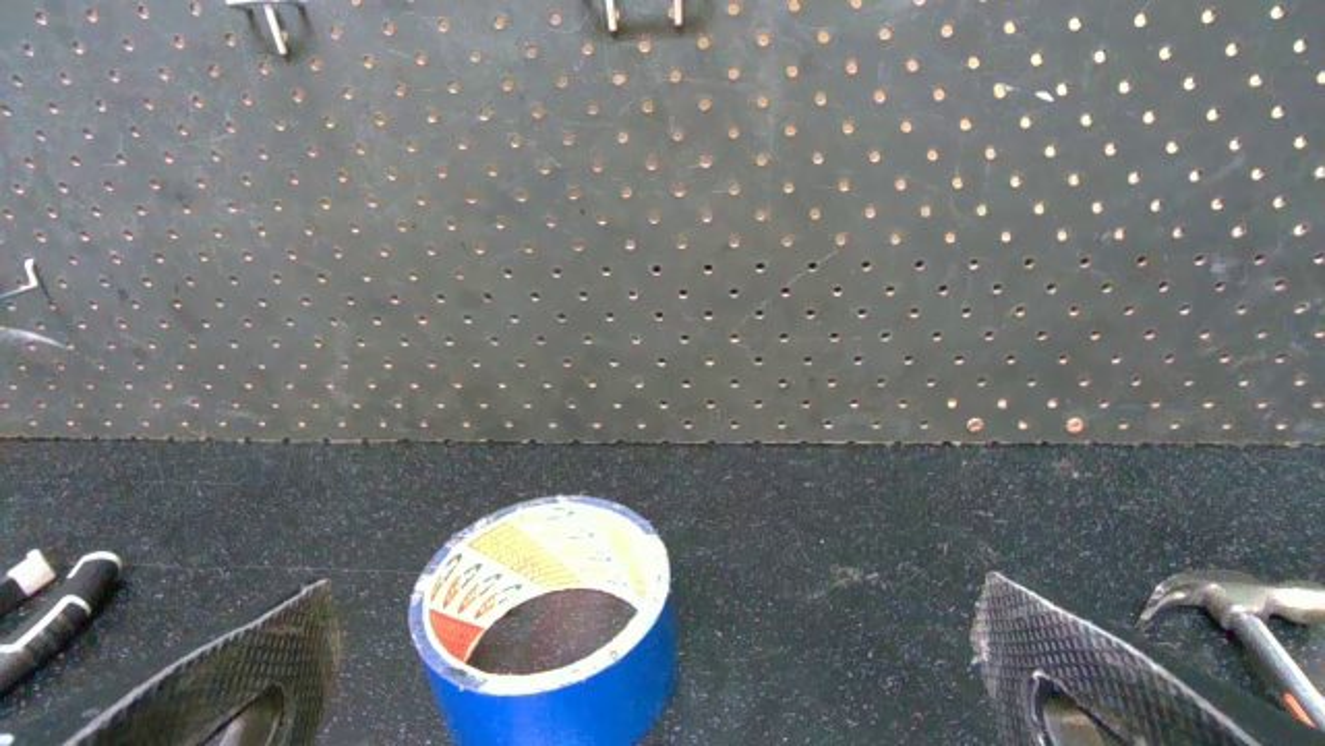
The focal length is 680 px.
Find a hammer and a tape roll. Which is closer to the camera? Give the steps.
Hammer: at (1239, 599), depth ≈ 26.2 cm
Tape roll: at (541, 599), depth ≈ 29.7 cm
Compare the depths: 26.2 < 29.7
Answer: hammer
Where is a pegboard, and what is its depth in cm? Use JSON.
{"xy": [798, 218], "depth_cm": 32.0}
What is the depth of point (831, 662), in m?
0.262
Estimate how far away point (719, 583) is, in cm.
29.8
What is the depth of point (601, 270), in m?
0.342
